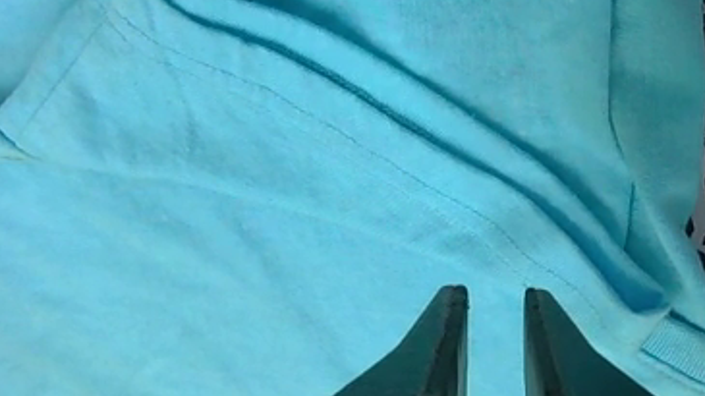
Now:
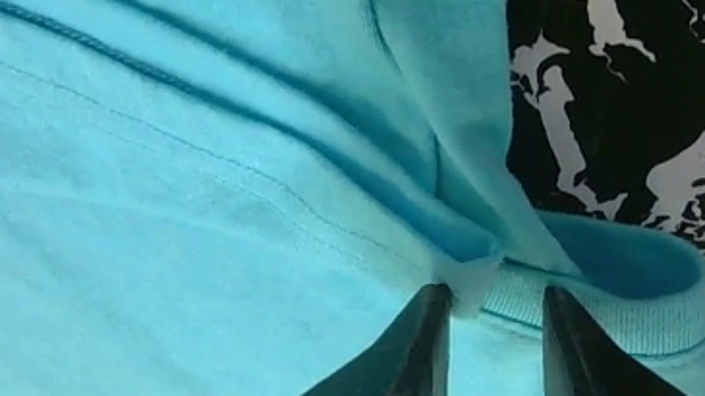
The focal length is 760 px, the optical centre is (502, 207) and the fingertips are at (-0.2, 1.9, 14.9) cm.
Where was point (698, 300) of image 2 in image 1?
out of view
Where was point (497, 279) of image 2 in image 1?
[658, 327]
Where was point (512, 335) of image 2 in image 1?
[659, 374]
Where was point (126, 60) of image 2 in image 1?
[389, 112]
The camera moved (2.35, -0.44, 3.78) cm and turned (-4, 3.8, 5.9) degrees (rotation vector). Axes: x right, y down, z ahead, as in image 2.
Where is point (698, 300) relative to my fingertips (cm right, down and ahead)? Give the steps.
Match in image 1: out of view, so can't triangulate
Estimated depth ~ 15.9 cm
Right of the camera = (x - centre x) * depth / focal length = (698 - 502) * 15.9 / 760 = 4.1 cm
Down from the camera = (y - centre y) * depth / focal length = (300 - 207) * 15.9 / 760 = 1.9 cm
Offset = (right, down, depth) - fingertips = (4.1, 1.9, 15.9) - (-0.2, 1.9, 14.9) = (4.3, 0.0, 1.0) cm
Between the fingers? maybe
